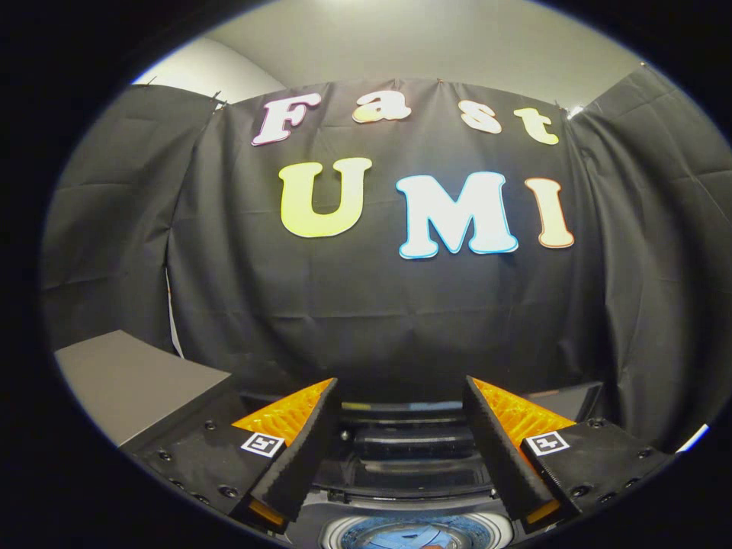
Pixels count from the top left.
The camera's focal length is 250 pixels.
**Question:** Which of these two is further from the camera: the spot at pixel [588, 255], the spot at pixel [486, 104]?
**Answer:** the spot at pixel [486, 104]

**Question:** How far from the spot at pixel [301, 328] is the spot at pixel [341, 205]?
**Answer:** 0.454 m

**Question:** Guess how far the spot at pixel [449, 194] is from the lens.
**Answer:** 0.700 m

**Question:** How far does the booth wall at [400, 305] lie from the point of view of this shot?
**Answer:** 0.702 m

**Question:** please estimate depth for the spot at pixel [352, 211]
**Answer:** 0.753 m

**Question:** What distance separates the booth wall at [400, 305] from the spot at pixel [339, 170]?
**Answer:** 0.543 m

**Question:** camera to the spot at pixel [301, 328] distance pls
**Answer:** 0.747 m

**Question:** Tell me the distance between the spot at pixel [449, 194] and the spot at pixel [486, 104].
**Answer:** 0.595 m

